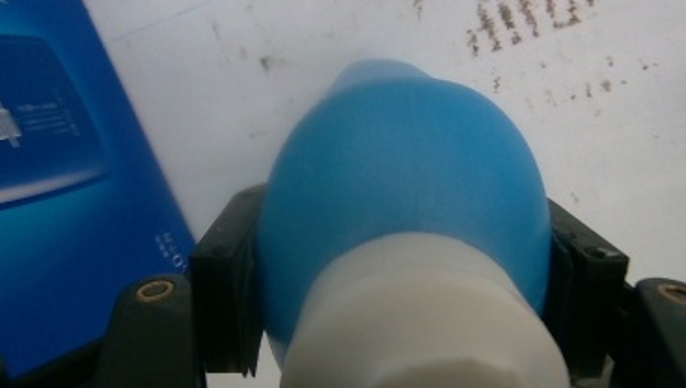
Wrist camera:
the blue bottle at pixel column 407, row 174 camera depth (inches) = 3.0
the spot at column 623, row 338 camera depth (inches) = 2.9
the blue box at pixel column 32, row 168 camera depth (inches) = 6.1
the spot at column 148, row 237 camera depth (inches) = 8.4
